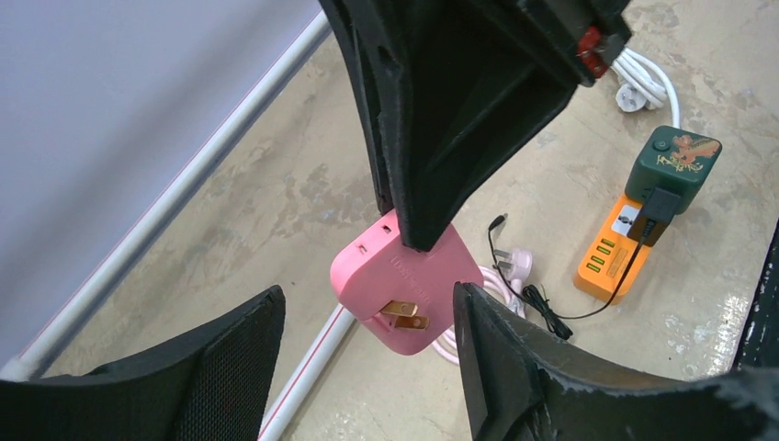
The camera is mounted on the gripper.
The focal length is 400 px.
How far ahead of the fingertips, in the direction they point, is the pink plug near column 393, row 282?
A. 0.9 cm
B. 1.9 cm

A

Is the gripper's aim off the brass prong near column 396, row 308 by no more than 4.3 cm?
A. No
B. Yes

B

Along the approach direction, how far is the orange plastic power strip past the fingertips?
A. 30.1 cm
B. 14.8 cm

B

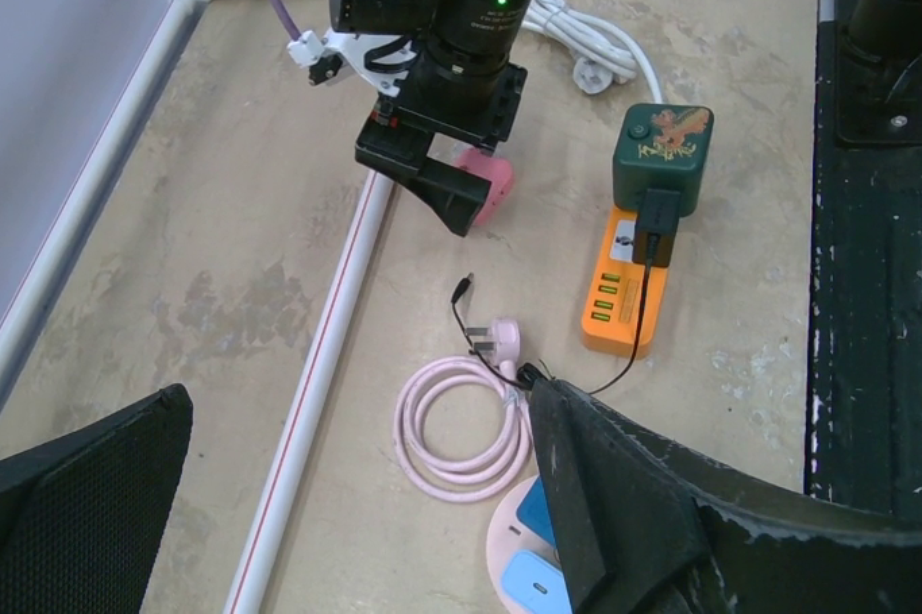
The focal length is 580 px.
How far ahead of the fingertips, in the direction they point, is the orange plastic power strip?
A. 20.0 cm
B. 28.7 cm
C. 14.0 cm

A

